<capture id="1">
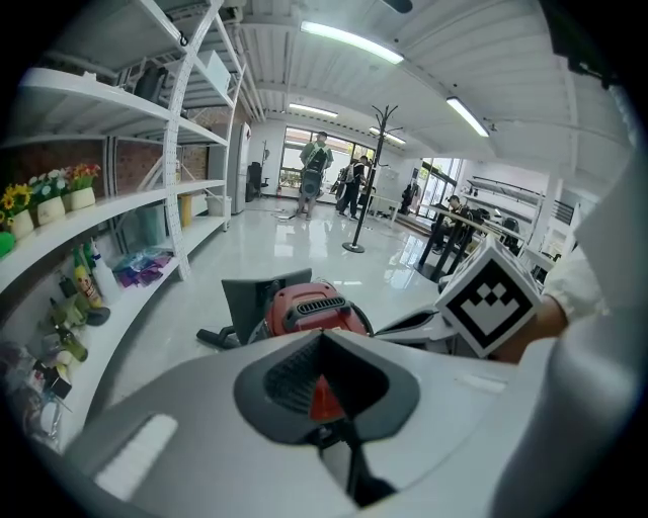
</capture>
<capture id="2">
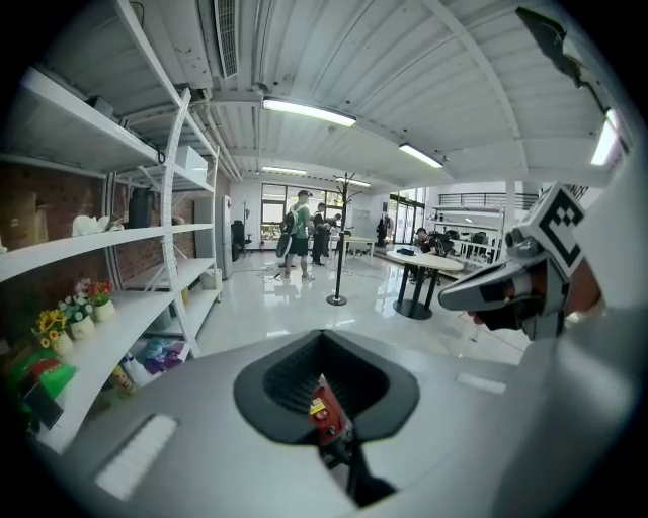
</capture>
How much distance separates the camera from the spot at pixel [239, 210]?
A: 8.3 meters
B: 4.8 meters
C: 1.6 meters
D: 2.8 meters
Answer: B
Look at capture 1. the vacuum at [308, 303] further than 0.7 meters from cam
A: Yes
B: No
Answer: B
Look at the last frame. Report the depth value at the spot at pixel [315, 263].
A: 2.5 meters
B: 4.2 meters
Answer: B
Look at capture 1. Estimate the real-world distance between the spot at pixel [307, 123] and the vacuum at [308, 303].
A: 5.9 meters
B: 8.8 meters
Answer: A
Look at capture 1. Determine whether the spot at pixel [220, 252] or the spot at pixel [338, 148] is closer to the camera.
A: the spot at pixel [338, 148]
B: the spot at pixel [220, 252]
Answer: B
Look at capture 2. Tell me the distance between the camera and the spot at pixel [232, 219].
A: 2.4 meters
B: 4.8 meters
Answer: B
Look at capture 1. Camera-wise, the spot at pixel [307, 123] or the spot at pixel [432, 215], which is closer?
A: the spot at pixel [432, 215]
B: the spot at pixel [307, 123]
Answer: B
